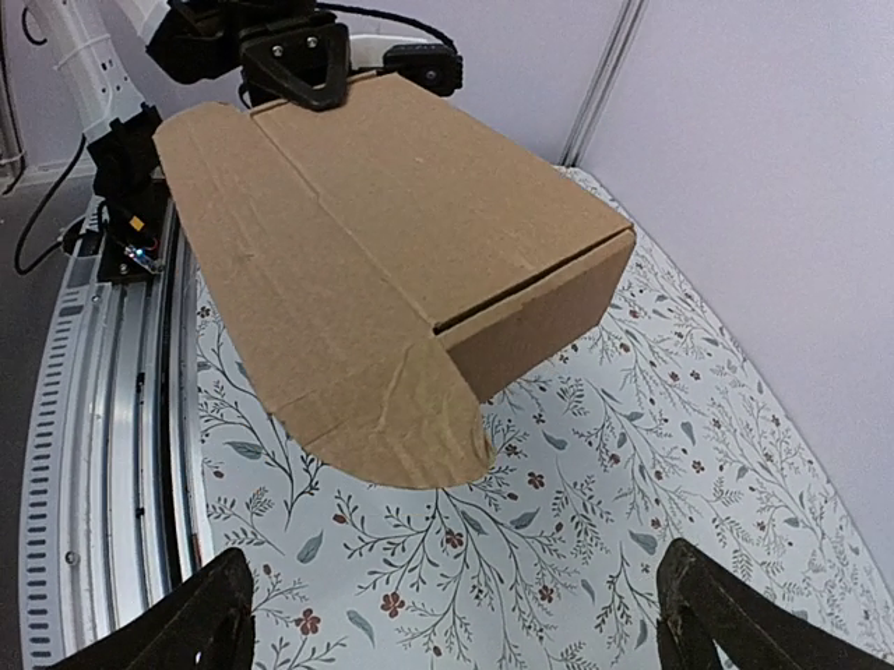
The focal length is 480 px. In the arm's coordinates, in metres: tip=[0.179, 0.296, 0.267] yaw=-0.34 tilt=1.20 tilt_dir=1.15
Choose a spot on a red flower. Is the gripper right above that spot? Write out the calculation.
Red flower: pixel (393, 603)
Going straight down, the gripper lands at: (372, 659)
Gap right in the picture ≈ 0.013 m
Gap up in the picture ≈ 0.044 m
Picture right, in the arm's axes = (cos(yaw), sin(yaw)) = (cos(-0.34), sin(-0.34)) = (0.943, -0.333)
Picture up, in the arm's axes = (-sin(yaw), cos(yaw)) = (0.333, 0.943)
Move = gap right × picture right + gap up × picture up = 0.013 × (0.943, -0.333) + 0.044 × (0.333, 0.943) = (0.027, 0.037) m
New position = tip + move = (0.179, 0.296) + (0.027, 0.037) = (0.206, 0.333) m
Distance to move = √(0.027² + 0.037²) = 0.046 m
Lined up (within 0.02 m)? 0.046 ≥ 0.02, so no
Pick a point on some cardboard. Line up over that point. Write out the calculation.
Cardboard: pixel (398, 261)
Going straight down, the gripper lands at: (372, 659)
Gap right in the picture ≈ -0.018 m, after correcting for the viewing angle (in raw pixels, the point is right of the landing spot)
Gap up in the picture ≈ 0.090 m
Picture right, in the arm's axes = (cos(yaw), sin(yaw)) = (cos(-0.34), sin(-0.34)) = (0.943, -0.333)
Picture up, in the arm's axes = (-sin(yaw), cos(yaw)) = (0.333, 0.943)
Move = gap right × picture right + gap up × picture up = -0.018 × (0.943, -0.333) + 0.090 × (0.333, 0.943) = (0.013, 0.091) m
New position = tip + move = (0.179, 0.296) + (0.013, 0.091) = (0.192, 0.387) m
Distance to move = √(0.013² + 0.091²) = 0.092 m
Lined up before the move (within 0.02 m)? 0.092 ≥ 0.02, so no
